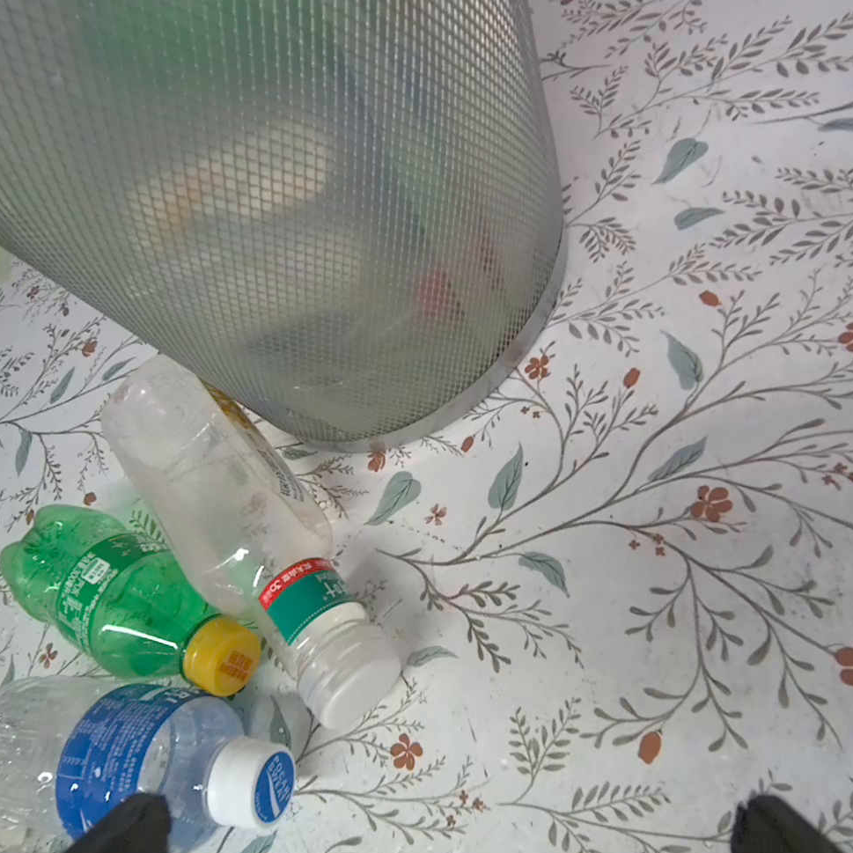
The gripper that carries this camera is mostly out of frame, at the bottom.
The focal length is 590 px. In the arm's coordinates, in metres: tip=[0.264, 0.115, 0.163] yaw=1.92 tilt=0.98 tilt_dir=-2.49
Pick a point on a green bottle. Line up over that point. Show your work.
Green bottle: pixel (95, 578)
Where the gripper would land: (615, 807)
Error right in the image ≈ -0.219 m
Error up in the image ≈ 0.091 m
Image right, in the arm's axes = (cos(yaw), sin(yaw)) = (cos(1.92), sin(1.92)) = (-0.342, 0.940)
Image up, in the arm's axes = (-sin(yaw), cos(yaw)) = (-0.940, -0.342)
Move = error right · image right + error up · image up = -0.219 · (-0.342, 0.940) + 0.091 · (-0.940, -0.342) = (-0.011, -0.237) m
Goal = tip + move = (0.264, 0.115) + (-0.011, -0.237) = (0.253, -0.122) m
Length of the move = √((-0.011)² + (-0.237)²) = 0.237 m
Lined up to begin with (within 0.02 m)? 0.237 ≥ 0.02, so no
